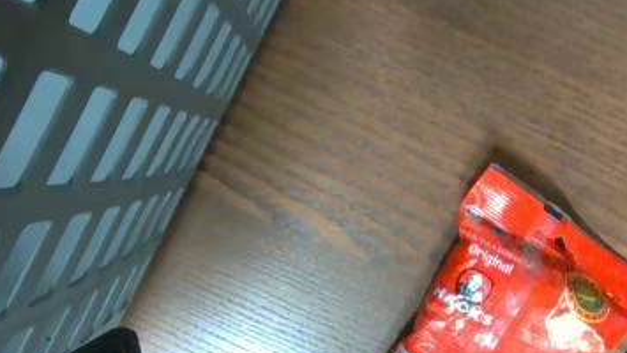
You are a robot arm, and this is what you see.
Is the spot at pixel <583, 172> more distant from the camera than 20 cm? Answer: yes
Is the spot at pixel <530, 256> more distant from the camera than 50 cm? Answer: no
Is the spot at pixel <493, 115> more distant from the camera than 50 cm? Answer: no
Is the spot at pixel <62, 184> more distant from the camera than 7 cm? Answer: yes
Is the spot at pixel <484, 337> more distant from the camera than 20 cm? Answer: yes
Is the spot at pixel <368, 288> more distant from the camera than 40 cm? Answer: no
